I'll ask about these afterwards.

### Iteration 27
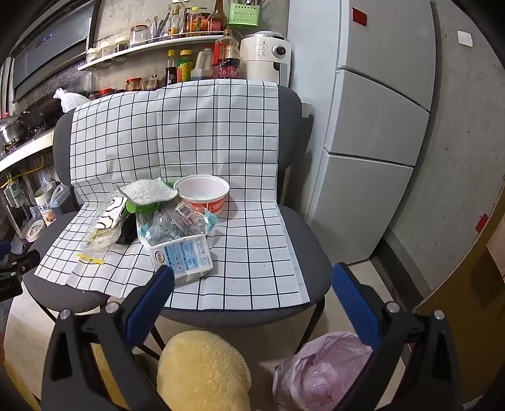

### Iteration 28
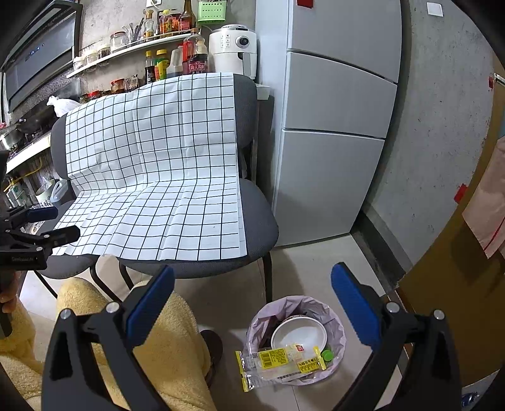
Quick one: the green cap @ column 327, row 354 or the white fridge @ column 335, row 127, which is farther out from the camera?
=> The white fridge.
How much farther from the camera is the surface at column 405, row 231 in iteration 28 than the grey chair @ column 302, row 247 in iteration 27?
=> 28 centimeters.
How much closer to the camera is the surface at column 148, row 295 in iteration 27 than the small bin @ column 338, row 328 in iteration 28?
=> 36 centimeters.
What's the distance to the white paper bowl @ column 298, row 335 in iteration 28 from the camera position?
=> 45 centimeters.
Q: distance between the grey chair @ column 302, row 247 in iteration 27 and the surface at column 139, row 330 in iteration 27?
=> 39 centimeters.
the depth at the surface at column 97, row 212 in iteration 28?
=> 47 centimeters.
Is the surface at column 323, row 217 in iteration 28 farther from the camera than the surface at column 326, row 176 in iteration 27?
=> Yes.
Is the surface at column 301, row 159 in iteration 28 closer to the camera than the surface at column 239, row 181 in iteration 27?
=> No.
